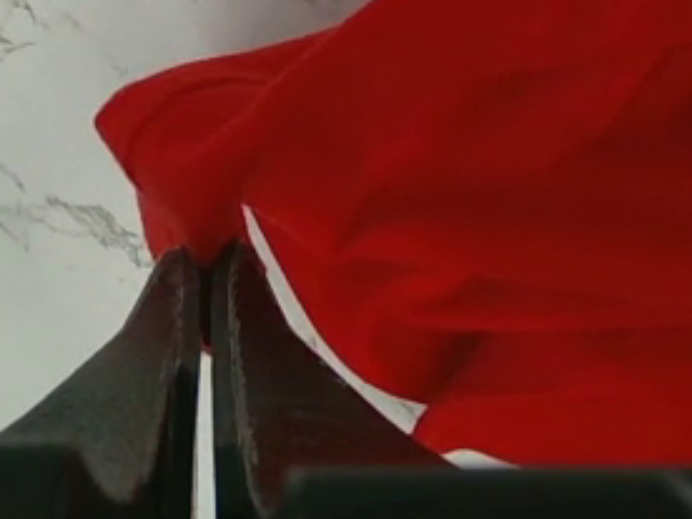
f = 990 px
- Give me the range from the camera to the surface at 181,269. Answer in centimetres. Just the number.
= 13.3
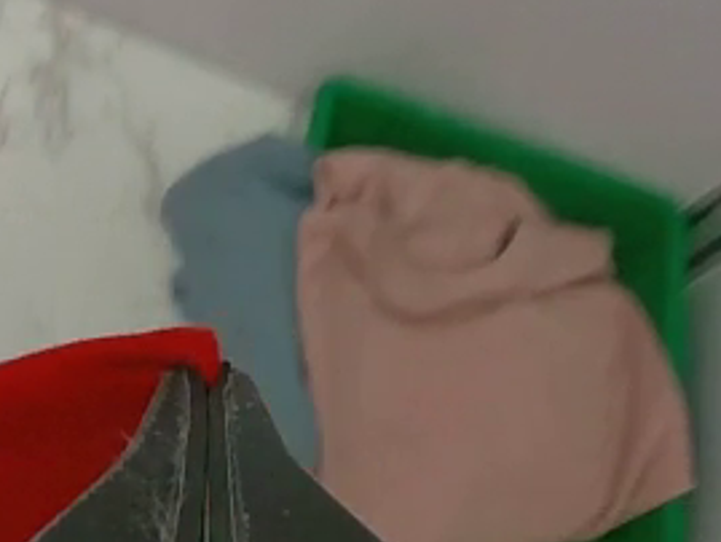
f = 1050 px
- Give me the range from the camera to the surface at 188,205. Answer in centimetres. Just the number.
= 53.8
